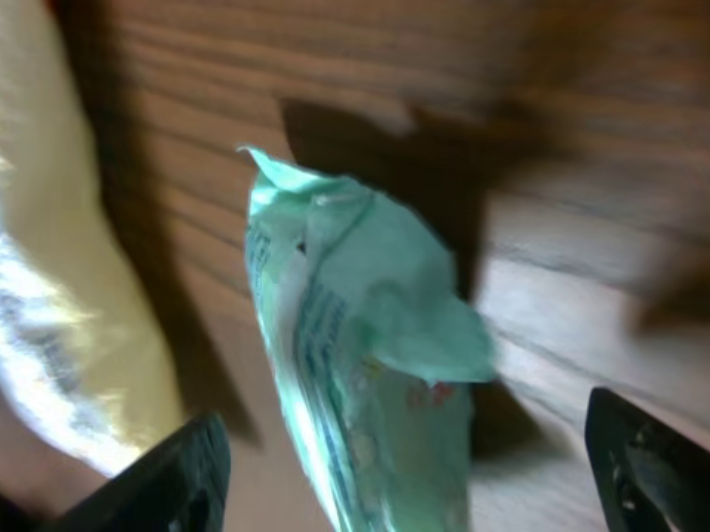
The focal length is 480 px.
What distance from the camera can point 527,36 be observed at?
8.5cm

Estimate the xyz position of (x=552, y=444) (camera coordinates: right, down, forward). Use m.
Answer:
(0.052, 0.047, 0.122)

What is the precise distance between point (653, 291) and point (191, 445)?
0.091m

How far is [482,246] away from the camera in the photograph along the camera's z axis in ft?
0.354

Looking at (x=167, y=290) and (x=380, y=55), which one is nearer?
(x=380, y=55)

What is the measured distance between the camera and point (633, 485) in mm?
78

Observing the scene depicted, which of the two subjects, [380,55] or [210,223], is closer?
[380,55]

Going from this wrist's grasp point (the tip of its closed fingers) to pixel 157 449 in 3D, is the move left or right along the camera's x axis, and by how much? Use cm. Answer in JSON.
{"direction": "left", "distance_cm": 3.8}

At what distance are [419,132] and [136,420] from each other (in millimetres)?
148

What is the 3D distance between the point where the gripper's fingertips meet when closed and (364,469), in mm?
8

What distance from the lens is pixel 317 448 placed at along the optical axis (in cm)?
9.6

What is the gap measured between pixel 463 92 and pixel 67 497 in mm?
460

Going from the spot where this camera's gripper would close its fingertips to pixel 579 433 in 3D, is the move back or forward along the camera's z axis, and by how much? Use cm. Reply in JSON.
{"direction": "forward", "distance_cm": 2.1}

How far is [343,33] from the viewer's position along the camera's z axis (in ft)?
0.341

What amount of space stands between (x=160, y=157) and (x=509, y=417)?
129 millimetres

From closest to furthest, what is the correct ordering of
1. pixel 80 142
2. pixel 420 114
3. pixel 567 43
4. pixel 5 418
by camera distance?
1. pixel 567 43
2. pixel 420 114
3. pixel 80 142
4. pixel 5 418

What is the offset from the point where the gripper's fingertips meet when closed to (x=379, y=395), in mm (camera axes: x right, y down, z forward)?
(-2, -9, 0)

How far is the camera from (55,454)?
14.51 inches

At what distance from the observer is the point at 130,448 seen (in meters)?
0.181

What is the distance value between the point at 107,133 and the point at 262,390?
0.104m

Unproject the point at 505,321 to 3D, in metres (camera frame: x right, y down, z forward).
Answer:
(0.036, 0.013, 0.113)

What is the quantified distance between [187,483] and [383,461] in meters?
0.037

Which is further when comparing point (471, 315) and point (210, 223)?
point (210, 223)

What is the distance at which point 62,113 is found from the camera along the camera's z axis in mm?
143

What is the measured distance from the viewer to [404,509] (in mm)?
101

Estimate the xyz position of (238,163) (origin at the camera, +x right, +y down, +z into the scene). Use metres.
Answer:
(-0.032, -0.029, 0.138)

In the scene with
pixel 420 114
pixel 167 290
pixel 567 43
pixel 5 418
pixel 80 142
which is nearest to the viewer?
pixel 567 43
